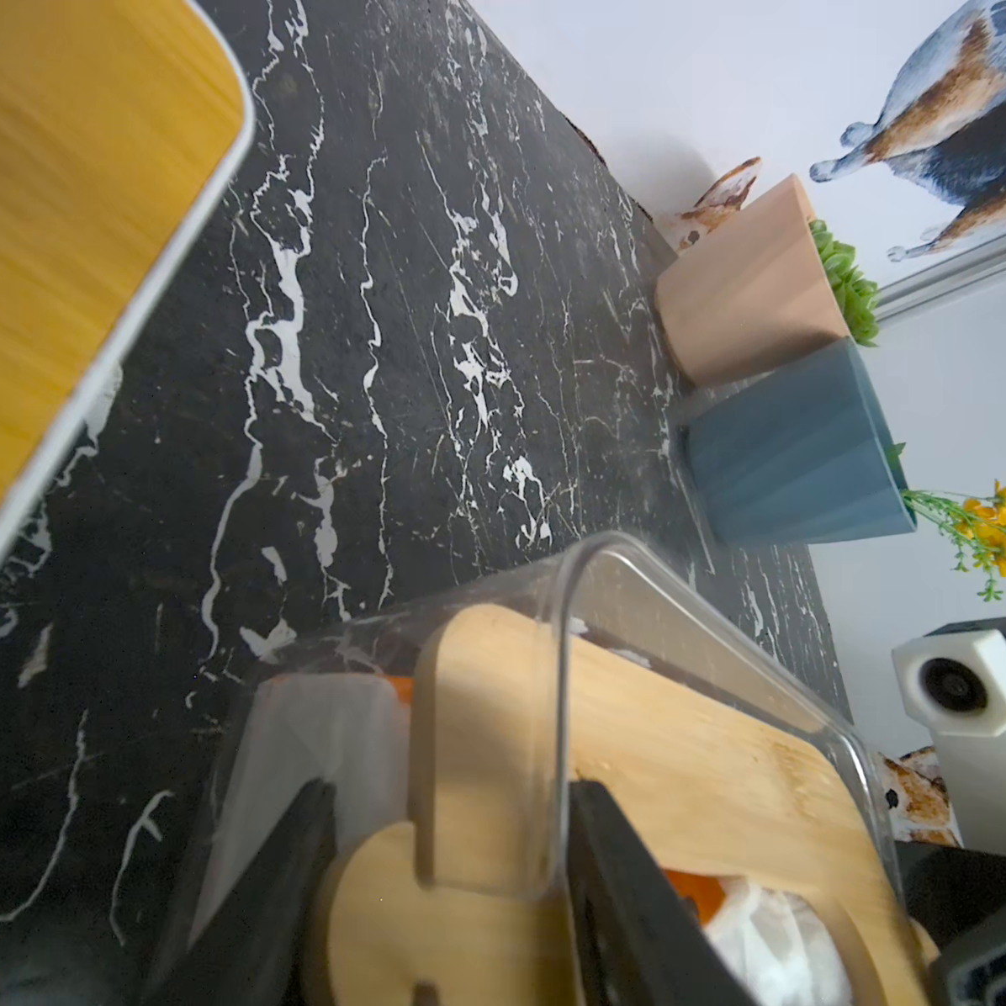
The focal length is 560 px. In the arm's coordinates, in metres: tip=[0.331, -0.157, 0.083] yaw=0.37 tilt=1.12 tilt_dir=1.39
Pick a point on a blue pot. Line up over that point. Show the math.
Blue pot: at (799, 478)
Going straight down, the gripper lands at: (460, 812)
Error right in the image ≈ 0.332 m
Error up in the image ≈ 0.168 m
Image right, in the arm's axes = (cos(yaw), sin(yaw)) = (cos(0.37), sin(0.37)) = (0.932, 0.362)
Image up, in the arm's axes = (-sin(yaw), cos(yaw)) = (-0.362, 0.932)
Move = error right × image right + error up × image up = 0.332 × (0.932, 0.362) + 0.168 × (-0.362, 0.932) = (0.249, 0.277) m
Goal = tip + move = (0.331, -0.157) + (0.249, 0.277) = (0.580, 0.120) m
Distance to move = √(0.249² + 0.277²) = 0.372 m
Lined up before moving (within 0.02 m)? 0.372 ≥ 0.02, so no
